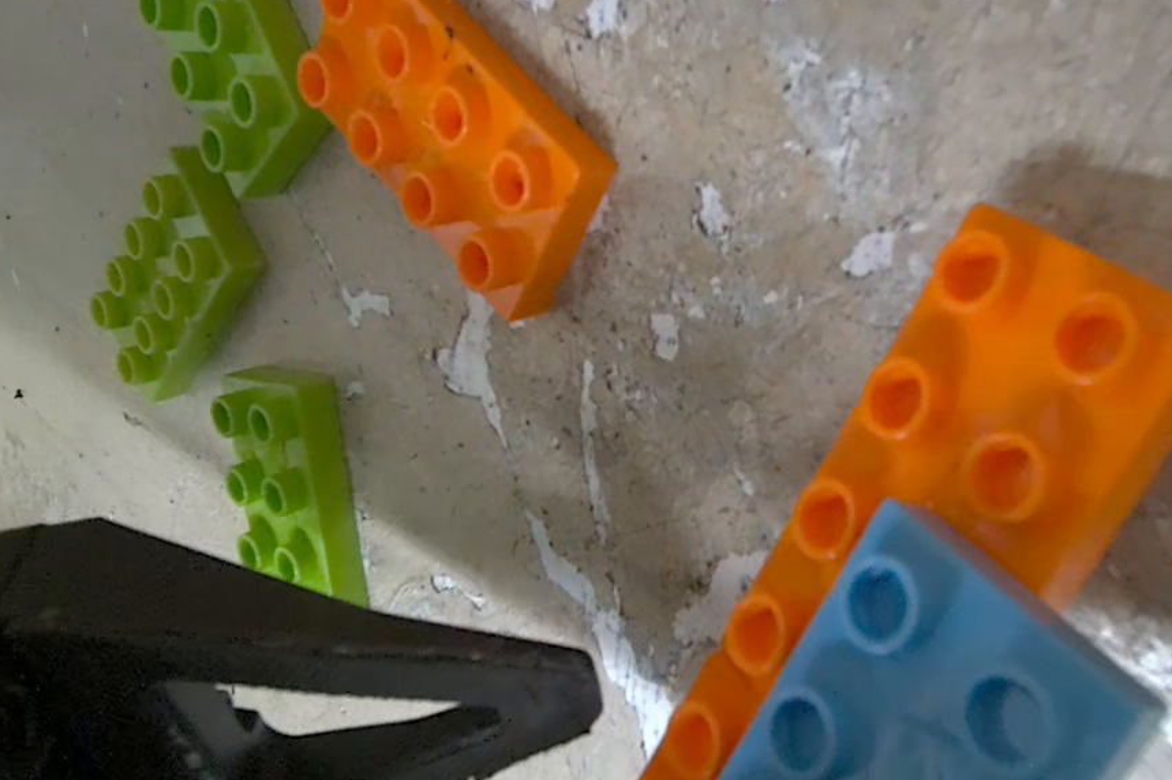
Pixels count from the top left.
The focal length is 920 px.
How much does the orange brick at 497,172 measure along its longest side?
1: 4.2 centimetres
2: 9.3 centimetres
3: 6.2 centimetres
3

Work out how far the orange brick at 497,172 is from the lime green lego brick at 214,7.
1: 2.1 centimetres
2: 4.1 centimetres
3: 7.9 centimetres
3

The blue lego brick at 951,728 — depth?
1: 15.0 centimetres
2: 25.8 centimetres
3: 8.7 centimetres
4: 5.1 centimetres
3

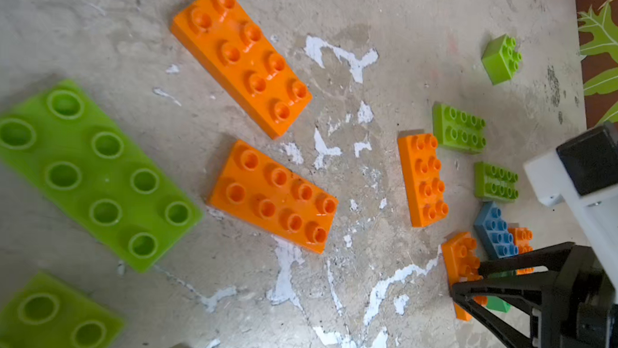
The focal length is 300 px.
The lime square brick at 458,128 — depth?
1: 7.3 centimetres
2: 17.0 centimetres
3: 26.1 centimetres
4: 11.1 centimetres
3

